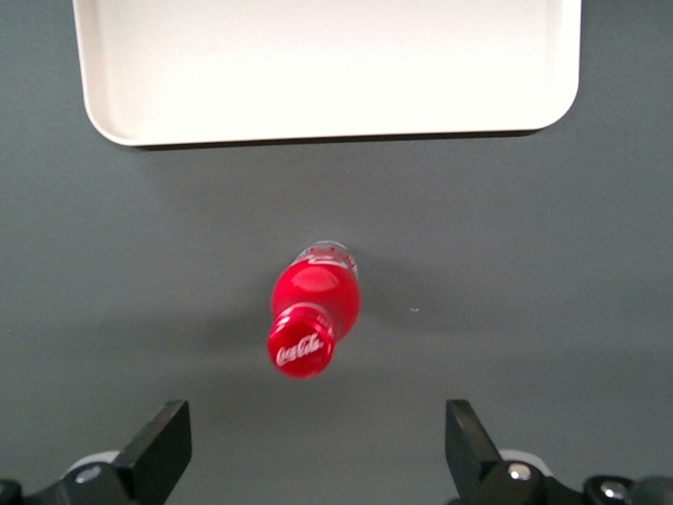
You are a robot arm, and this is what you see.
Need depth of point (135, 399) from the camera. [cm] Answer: 37.9 centimetres
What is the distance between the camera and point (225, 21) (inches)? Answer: 13.3 inches
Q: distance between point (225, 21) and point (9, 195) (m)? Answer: 0.228 metres
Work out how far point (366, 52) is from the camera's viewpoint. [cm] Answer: 33.7 centimetres
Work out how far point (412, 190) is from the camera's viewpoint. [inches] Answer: 13.8 inches
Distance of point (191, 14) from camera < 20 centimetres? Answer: Nope
